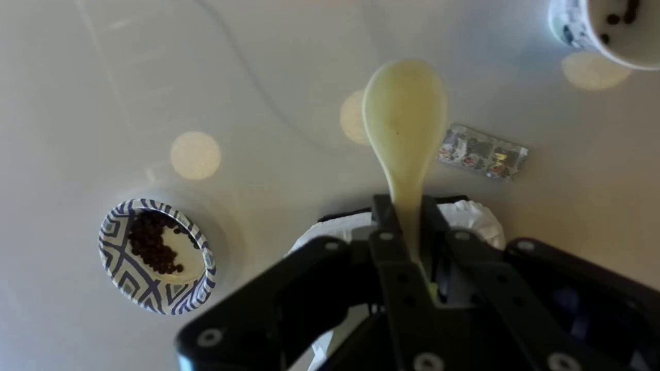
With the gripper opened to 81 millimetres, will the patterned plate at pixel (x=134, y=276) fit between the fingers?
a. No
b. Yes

a

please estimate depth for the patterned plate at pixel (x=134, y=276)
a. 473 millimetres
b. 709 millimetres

a

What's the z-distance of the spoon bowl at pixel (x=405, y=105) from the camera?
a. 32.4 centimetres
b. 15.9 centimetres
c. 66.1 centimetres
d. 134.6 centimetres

b

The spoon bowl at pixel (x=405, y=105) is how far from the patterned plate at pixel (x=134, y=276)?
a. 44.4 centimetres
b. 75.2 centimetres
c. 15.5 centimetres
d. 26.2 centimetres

a

